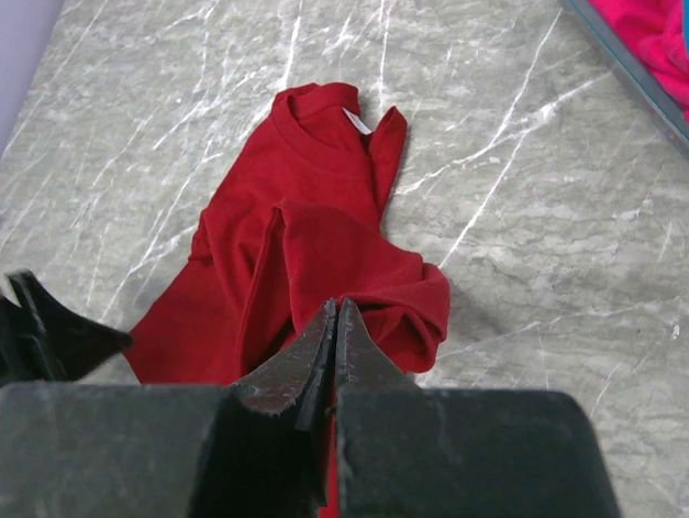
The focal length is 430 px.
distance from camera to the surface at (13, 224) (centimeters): 60
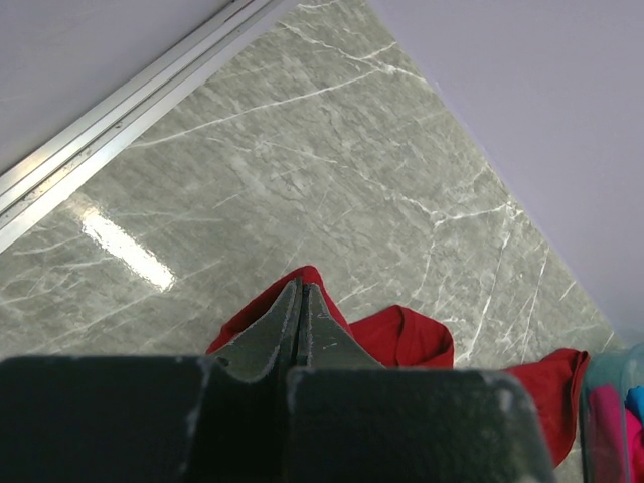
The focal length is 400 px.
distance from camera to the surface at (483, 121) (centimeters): 57
